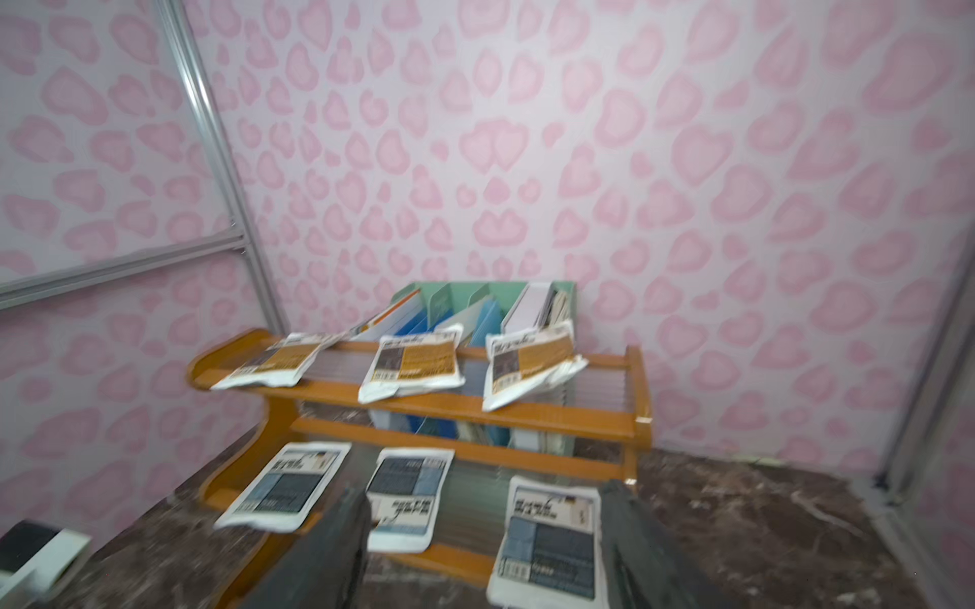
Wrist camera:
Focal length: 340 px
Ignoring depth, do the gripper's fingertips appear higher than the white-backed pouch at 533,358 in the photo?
No.
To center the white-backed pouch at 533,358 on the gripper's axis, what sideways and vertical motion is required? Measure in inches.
It's 1.7 inches to the right and 3.6 inches down in the gripper's frame.
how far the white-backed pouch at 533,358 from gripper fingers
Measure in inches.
Estimated at 8.6 inches.
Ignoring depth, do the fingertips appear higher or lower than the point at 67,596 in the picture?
The fingertips are higher in the picture.
